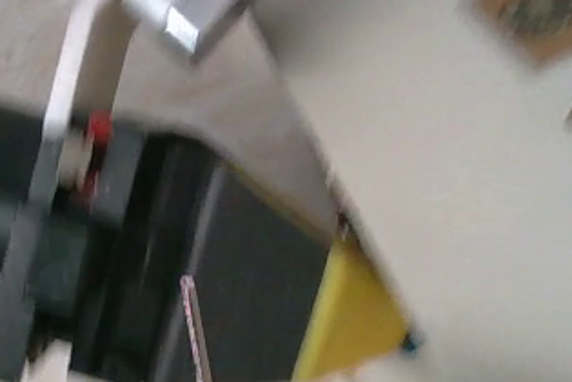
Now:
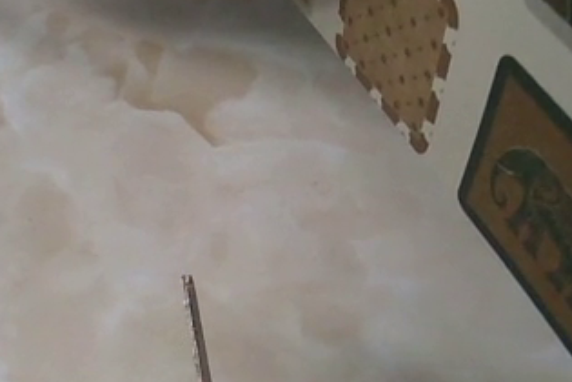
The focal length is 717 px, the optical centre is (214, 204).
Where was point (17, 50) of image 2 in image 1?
hidden
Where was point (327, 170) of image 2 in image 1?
out of view
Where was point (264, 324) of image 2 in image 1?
out of view
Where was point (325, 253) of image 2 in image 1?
out of view
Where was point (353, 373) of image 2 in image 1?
out of view
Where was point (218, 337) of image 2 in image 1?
out of view
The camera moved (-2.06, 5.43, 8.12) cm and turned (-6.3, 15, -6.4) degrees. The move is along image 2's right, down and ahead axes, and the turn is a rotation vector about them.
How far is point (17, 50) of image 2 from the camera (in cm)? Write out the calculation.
In image 1: hidden, so can't triangulate
Depth ≈ 21.5 cm
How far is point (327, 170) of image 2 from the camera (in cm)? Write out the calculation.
In image 1: out of view, so can't triangulate
Depth ≈ 16.4 cm
